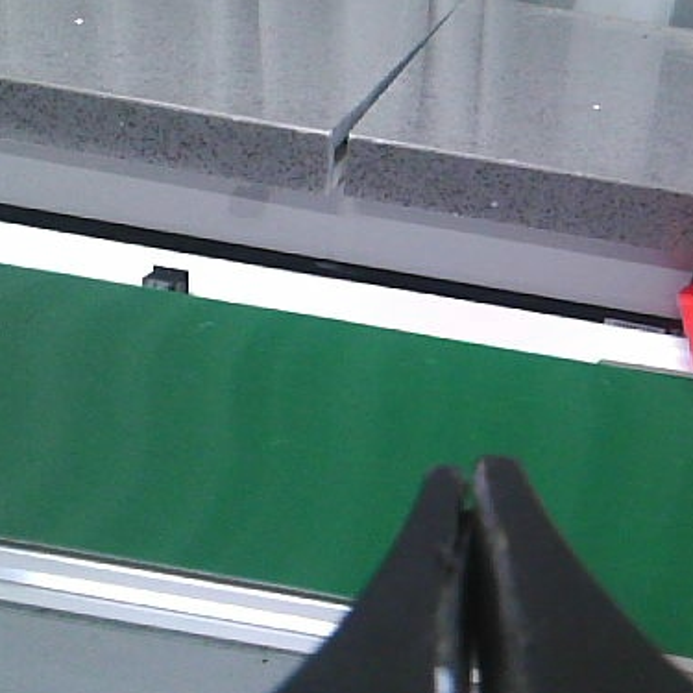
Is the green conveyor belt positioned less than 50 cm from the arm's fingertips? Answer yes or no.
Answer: yes
